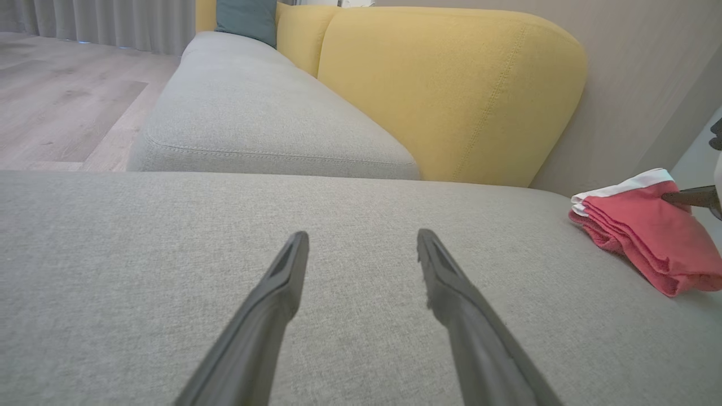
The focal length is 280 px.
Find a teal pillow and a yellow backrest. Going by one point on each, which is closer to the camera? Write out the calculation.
Teal pillow: at (246, 20), depth ≈ 211.2 cm
Yellow backrest: at (452, 85), depth ≈ 61.8 cm
Comparison: 61.8 < 211.2
Closer to the camera: yellow backrest
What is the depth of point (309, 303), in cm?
17.1
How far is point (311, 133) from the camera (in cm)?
54.3
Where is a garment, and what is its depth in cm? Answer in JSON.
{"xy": [649, 237], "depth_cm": 32.5}
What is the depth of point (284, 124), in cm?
53.9
